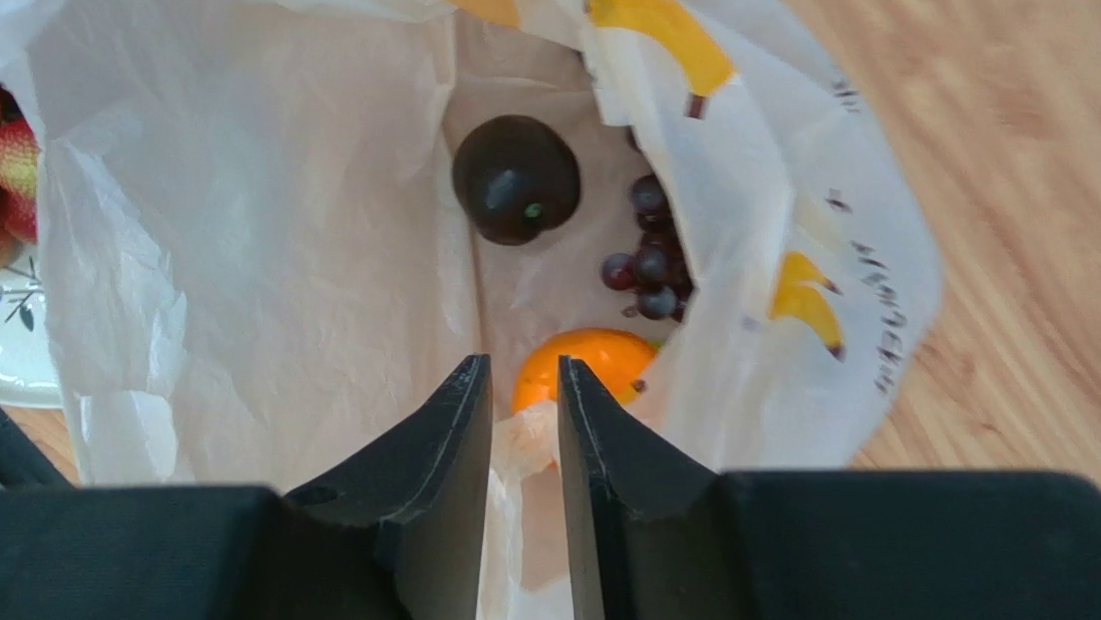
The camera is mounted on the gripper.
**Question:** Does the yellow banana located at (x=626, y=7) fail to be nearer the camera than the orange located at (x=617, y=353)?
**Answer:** No.

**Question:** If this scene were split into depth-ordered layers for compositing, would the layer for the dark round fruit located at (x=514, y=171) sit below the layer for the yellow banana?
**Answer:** Yes.

